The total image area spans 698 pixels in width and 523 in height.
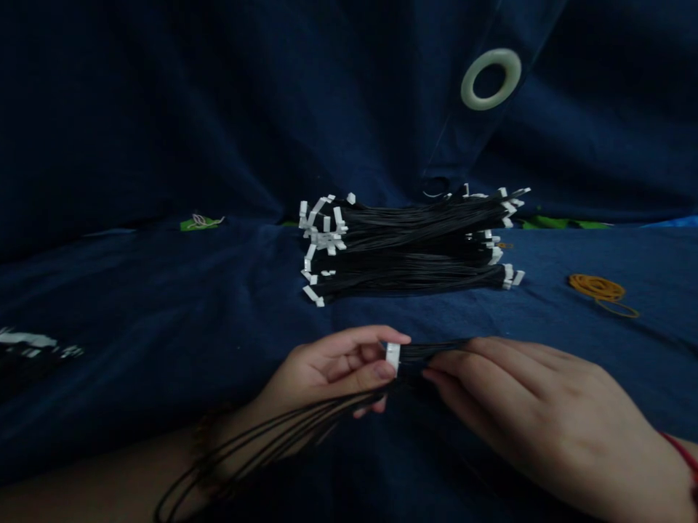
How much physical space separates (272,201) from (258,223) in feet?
0.26

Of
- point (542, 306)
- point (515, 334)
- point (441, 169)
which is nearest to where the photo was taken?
point (515, 334)

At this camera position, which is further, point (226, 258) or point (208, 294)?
point (226, 258)

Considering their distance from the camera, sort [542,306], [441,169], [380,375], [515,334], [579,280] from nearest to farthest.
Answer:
[380,375]
[515,334]
[542,306]
[579,280]
[441,169]

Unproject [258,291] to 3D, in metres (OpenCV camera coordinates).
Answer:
(-0.124, 0.055, 0.329)

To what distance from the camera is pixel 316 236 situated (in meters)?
0.35

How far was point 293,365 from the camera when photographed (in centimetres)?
15.9

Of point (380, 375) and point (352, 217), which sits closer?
point (380, 375)

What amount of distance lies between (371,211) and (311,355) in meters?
0.25

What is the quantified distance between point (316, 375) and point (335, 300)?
150 mm

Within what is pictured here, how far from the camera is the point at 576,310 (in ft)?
0.88

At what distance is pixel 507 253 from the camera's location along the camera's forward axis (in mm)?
388

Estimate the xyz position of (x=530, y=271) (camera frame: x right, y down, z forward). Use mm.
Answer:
(287, 20, 346)

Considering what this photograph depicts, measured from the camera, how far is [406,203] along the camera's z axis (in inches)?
17.54

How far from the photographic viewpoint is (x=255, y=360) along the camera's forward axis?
0.24 meters

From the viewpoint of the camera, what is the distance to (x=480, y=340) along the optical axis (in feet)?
0.44

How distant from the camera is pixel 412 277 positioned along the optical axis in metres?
0.31

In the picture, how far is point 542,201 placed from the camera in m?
0.44

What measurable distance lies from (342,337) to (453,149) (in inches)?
15.89

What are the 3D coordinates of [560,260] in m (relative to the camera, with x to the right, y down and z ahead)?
(0.351, -0.002, 0.359)

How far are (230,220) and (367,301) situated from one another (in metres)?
0.38

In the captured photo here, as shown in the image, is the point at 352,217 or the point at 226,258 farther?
the point at 226,258

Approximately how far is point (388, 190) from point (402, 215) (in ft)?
0.42
